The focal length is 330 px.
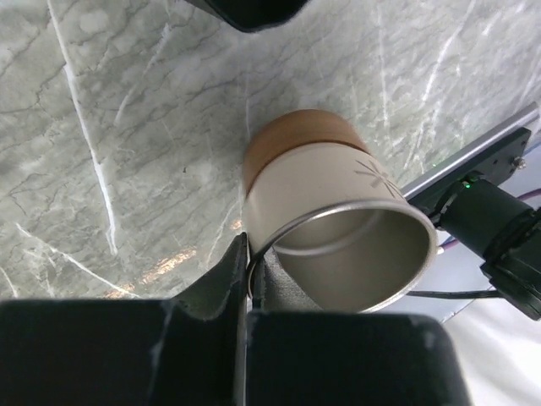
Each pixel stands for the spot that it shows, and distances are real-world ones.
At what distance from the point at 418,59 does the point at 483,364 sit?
80.3 centimetres

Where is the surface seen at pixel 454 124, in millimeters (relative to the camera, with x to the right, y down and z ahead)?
(156, -68, 276)

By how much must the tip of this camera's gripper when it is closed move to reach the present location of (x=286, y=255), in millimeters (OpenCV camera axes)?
(15, 8, 23)

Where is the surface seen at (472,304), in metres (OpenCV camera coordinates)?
(0.487, 0.239, 0.783)

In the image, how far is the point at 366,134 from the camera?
228 mm

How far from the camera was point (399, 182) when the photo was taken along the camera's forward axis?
0.936 feet

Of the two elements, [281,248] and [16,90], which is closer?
[16,90]

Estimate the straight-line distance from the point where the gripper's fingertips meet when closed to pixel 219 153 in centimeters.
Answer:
5.7

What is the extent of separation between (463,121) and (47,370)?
324mm

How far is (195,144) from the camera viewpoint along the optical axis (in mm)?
167

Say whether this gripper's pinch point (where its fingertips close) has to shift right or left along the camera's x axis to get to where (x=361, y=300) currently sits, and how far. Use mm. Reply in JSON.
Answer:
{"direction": "right", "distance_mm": 49}

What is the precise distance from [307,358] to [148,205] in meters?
0.160

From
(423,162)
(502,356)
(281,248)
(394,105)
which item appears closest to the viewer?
(281,248)

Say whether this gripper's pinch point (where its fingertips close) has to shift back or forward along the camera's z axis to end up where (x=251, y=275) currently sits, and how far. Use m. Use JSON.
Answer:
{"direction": "back", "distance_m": 0.051}

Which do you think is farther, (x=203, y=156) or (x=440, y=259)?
(x=440, y=259)

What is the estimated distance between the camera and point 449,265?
0.476 m

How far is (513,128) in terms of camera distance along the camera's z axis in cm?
32.9

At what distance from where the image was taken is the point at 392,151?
25.5cm

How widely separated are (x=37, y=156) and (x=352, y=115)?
17.0cm

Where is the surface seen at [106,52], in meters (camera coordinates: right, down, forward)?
(-0.062, -0.058, 0.125)

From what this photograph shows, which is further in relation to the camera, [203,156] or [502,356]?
[502,356]

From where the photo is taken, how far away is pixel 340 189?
11.7cm

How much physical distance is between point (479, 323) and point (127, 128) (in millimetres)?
891

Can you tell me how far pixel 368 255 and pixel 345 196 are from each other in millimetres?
63

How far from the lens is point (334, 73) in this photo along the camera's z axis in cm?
18.3

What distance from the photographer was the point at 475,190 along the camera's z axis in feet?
1.013

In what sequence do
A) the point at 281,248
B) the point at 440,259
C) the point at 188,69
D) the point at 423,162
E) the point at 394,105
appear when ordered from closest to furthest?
1. the point at 188,69
2. the point at 281,248
3. the point at 394,105
4. the point at 423,162
5. the point at 440,259
